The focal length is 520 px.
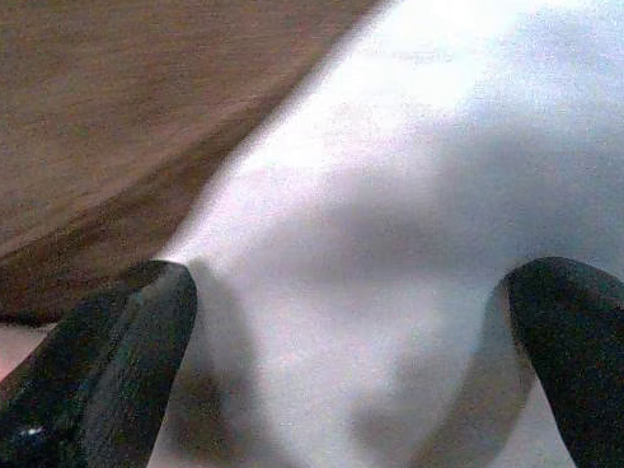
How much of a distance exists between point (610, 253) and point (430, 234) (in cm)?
3.6

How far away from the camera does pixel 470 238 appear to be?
10.2 cm

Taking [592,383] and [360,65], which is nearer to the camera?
[592,383]

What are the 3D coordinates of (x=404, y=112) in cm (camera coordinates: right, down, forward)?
(1.9, -2.4, 10.4)

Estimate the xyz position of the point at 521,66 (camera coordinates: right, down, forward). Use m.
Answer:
(0.043, -0.034, 0.106)

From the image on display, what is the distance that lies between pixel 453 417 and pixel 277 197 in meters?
0.060

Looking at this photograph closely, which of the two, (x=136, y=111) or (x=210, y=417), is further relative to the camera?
(x=136, y=111)

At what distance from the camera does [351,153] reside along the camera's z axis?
0.347ft

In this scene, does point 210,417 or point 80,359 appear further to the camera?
point 210,417

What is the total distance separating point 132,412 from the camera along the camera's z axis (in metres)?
0.074

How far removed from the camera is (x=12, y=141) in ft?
0.454

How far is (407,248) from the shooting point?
10.3cm

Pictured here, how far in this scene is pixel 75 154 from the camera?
13.9 cm

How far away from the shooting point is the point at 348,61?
11.6 centimetres

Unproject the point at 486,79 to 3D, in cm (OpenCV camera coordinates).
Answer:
(3.6, -3.2, 10.7)

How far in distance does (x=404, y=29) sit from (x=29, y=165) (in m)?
0.104

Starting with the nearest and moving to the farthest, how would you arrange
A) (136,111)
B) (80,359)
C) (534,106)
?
1. (80,359)
2. (534,106)
3. (136,111)

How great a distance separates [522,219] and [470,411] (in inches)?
1.65

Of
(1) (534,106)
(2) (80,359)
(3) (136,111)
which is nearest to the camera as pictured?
(2) (80,359)

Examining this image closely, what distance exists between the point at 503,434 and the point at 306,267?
0.056 meters

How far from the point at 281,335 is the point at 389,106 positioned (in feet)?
0.175

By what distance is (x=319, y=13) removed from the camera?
12.1cm

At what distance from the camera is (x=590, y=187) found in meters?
0.102
